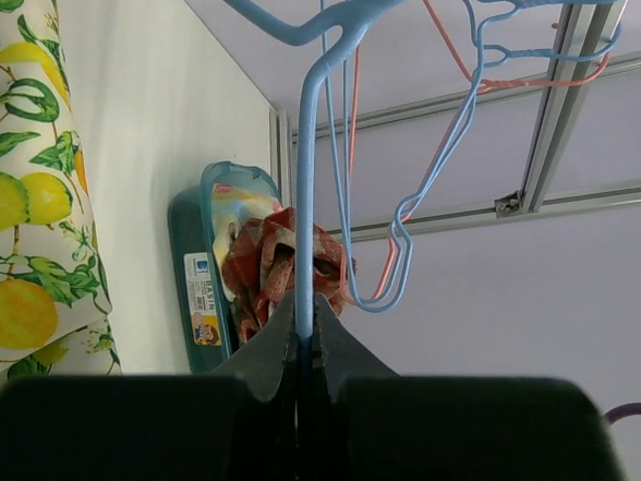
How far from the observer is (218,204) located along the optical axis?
22.06 inches

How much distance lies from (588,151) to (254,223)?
0.645 m

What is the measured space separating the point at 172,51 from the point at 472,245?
65.4 cm

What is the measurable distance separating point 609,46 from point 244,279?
1.396 ft

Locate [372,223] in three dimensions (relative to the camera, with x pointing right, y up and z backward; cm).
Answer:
(10.3, 3.4, -84.8)

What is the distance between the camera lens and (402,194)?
987mm

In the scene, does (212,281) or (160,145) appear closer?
(212,281)

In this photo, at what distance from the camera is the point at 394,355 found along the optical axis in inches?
3.45

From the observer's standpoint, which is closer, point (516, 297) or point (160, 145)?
point (160, 145)

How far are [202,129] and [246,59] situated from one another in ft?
0.774

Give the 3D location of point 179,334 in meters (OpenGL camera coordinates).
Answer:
(-0.196, -0.130, -0.583)

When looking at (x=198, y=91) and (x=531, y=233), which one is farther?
(x=531, y=233)

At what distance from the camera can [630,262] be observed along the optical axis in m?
0.752

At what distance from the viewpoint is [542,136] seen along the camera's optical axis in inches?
18.67

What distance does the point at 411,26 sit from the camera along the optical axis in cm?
78.0

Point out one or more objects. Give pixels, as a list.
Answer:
- skirt (17, 197)

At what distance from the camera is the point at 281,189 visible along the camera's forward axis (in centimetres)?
93.4

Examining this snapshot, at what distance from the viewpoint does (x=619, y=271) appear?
75.3cm
